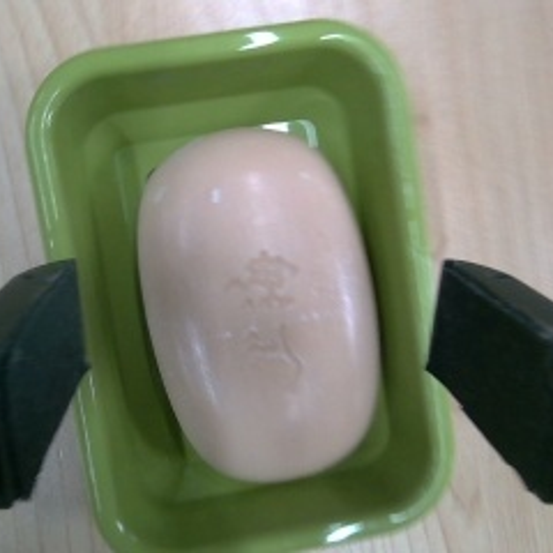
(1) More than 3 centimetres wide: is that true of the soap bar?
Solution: Yes.
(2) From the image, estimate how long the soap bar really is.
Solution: 8.7 centimetres.
